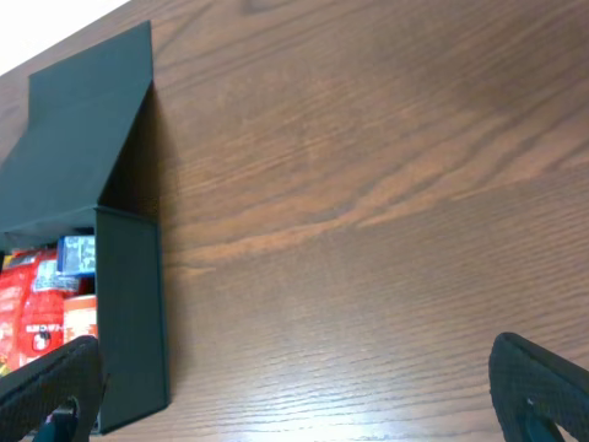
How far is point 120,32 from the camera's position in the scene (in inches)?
18.76

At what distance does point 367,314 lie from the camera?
31.9 centimetres

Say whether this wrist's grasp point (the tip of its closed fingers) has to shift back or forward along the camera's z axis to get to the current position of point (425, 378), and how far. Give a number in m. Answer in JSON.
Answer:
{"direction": "forward", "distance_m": 0.201}

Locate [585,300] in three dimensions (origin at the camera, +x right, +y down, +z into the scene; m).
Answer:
(0.197, 0.054, 0.269)

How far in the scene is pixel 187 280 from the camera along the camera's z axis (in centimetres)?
38.4

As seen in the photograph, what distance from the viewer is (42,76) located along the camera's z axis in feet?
1.694

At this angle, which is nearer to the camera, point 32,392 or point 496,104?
point 32,392

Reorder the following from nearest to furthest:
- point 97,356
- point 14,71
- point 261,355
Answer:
point 97,356
point 261,355
point 14,71

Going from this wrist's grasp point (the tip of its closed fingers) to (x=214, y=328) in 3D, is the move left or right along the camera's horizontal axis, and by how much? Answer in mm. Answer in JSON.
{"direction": "left", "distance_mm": 73}

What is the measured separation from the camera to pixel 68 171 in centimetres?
39.0

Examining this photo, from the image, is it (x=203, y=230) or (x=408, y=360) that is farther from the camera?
(x=203, y=230)

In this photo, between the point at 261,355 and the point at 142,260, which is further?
the point at 142,260

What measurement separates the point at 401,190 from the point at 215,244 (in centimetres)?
17.8

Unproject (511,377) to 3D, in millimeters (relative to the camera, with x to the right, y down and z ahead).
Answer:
(48, 34, 87)

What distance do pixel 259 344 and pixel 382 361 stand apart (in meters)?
0.106

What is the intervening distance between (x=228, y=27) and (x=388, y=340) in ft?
1.136

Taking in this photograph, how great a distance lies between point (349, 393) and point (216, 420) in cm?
12.4

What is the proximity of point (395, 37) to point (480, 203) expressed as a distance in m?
0.164

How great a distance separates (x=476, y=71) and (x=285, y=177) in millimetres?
180

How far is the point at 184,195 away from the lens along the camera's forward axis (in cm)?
40.2

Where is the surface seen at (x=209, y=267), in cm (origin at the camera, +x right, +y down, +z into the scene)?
(-8.1, 4.4, 37.8)

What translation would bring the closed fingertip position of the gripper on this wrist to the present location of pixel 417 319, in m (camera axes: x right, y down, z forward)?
(0.095, 0.041, 0.210)

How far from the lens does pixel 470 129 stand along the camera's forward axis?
314 millimetres

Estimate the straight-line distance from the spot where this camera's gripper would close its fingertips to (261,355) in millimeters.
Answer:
264

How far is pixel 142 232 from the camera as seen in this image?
0.389m

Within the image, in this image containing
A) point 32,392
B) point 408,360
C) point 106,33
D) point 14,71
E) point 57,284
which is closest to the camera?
point 32,392

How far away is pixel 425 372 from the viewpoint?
297 mm
